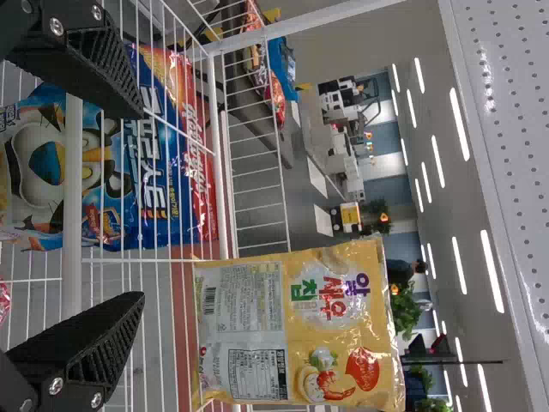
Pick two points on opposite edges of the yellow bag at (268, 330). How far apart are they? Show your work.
Actual size: about 21.6 cm
Edges: (199, 334), (393, 325)
Size in the image = sqrt((393 - 199)^2 + (334 - 325)^2) = 194 px
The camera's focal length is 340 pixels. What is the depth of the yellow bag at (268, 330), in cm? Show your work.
Depth = focal length * actual size / size in the image = 340 * 21.6 / 194 = 37.9 cm
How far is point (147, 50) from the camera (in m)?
0.441
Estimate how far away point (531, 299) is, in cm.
36.2
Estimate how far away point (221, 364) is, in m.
0.370
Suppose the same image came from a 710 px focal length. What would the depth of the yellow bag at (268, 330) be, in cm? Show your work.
Depth = focal length * actual size / size in the image = 710 * 21.6 / 194 = 79.1 cm
